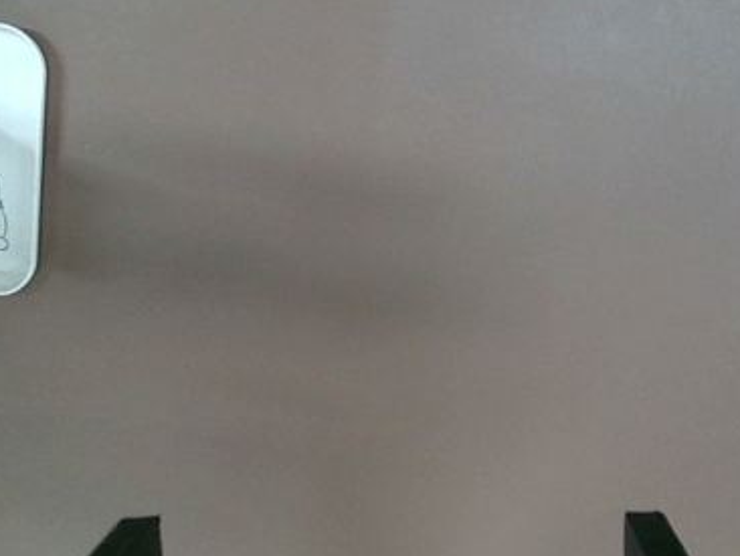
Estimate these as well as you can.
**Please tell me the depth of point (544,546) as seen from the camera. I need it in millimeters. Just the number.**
667

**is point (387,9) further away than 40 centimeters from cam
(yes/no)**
Yes.

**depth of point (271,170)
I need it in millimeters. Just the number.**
624

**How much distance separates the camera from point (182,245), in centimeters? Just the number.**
65.2

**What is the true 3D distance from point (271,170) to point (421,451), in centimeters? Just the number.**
26.3

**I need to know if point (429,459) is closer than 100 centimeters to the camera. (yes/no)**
Yes.

